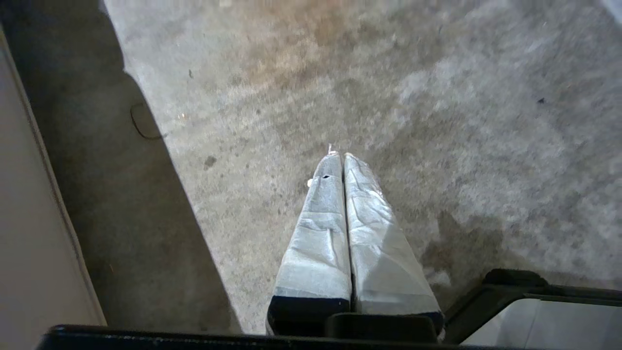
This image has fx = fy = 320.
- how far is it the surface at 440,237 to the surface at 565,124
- 34.3 centimeters
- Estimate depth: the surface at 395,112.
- 63.3 centimeters
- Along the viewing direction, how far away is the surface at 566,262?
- 59.3 centimeters
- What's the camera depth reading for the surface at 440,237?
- 60.3 centimeters
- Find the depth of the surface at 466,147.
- 62.2 centimeters
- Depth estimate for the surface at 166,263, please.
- 60.6 centimeters
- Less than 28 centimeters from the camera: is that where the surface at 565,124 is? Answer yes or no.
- no
